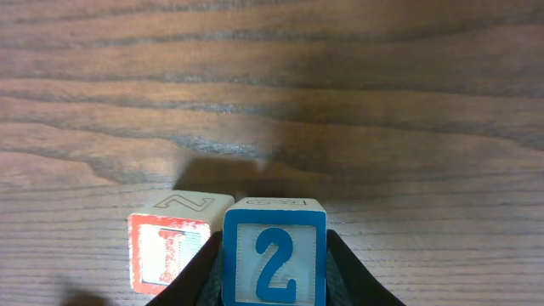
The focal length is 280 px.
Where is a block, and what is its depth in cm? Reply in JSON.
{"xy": [274, 226], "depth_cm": 7.8}
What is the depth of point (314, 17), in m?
0.11
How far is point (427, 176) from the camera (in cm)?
10.9
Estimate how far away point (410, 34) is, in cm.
10.3
